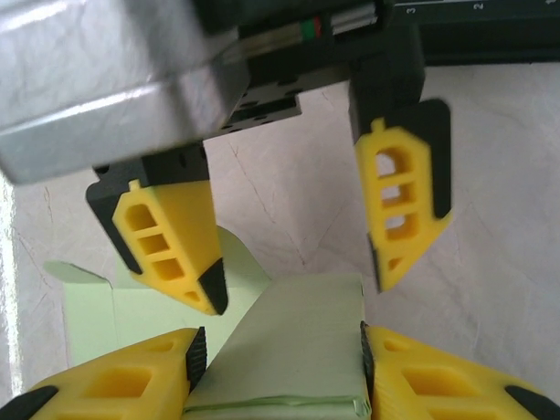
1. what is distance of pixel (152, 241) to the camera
13.0 cm
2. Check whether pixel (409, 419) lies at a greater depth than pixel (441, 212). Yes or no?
no
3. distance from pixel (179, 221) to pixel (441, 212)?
9.0 cm
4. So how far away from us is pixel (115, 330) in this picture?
21.4 cm
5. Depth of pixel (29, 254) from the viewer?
28.1 cm
